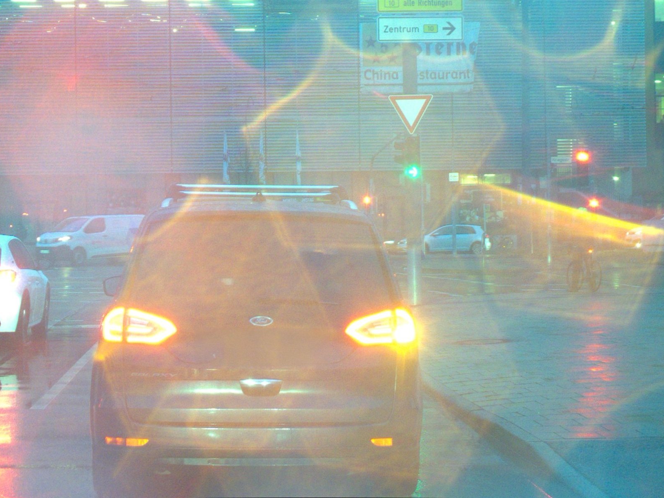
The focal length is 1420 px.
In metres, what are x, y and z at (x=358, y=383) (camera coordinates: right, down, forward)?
(0.13, 0.67, 7.19)

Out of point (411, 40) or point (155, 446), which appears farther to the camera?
point (411, 40)

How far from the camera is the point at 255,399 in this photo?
7.11m

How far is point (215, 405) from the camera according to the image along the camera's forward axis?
709cm

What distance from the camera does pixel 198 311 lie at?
717cm

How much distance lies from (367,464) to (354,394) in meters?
0.36

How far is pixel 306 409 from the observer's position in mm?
7174

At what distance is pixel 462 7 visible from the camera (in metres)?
26.7

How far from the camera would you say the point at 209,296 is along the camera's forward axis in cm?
719

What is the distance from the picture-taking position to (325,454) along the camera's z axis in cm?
713

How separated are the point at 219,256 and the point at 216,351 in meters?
0.48

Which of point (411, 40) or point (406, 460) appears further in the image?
point (411, 40)

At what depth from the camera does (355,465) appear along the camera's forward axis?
712 cm

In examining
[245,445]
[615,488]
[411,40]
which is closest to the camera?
[245,445]

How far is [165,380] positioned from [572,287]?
796 inches

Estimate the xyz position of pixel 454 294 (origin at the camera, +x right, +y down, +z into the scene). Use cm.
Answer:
(62, 23, 725)

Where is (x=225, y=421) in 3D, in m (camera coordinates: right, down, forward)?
(-0.53, 0.86, 7.14)

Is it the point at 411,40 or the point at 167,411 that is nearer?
the point at 167,411

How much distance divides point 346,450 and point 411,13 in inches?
801

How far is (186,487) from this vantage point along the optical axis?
7.13 m

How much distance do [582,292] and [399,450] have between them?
19.9 m

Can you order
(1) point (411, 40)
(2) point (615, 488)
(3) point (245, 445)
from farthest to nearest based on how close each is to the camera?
1. (1) point (411, 40)
2. (2) point (615, 488)
3. (3) point (245, 445)

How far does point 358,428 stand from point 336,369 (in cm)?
32
